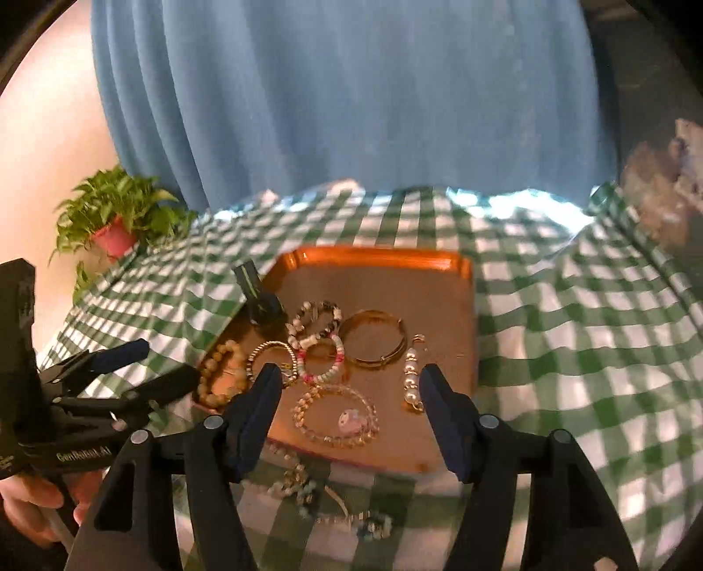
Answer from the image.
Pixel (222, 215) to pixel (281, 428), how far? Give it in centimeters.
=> roughly 59.8 centimeters
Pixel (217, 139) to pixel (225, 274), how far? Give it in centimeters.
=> roughly 37.1 centimeters
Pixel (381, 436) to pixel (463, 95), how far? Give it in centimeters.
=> roughly 45.4 centimeters
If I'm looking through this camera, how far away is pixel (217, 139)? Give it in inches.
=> roughly 19.6 inches
